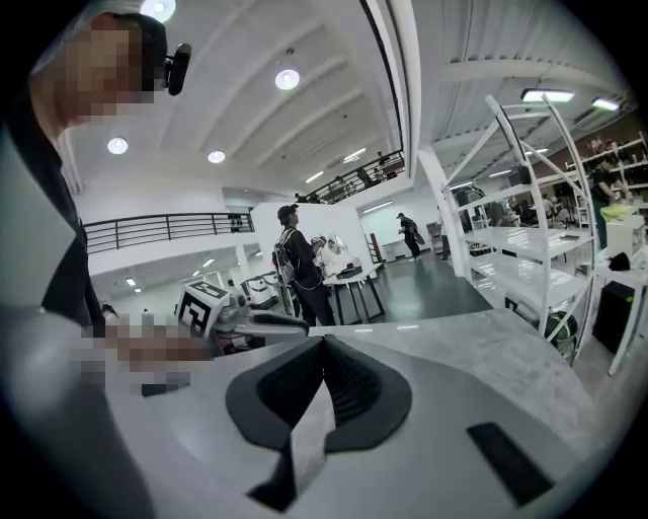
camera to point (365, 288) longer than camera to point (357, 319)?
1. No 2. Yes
2
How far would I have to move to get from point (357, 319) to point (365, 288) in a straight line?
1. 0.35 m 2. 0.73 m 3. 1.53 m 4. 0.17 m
3
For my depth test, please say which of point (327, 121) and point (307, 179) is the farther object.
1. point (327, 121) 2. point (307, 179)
2
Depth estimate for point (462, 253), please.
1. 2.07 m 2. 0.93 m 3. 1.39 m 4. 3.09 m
1
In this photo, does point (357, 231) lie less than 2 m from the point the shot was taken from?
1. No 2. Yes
1
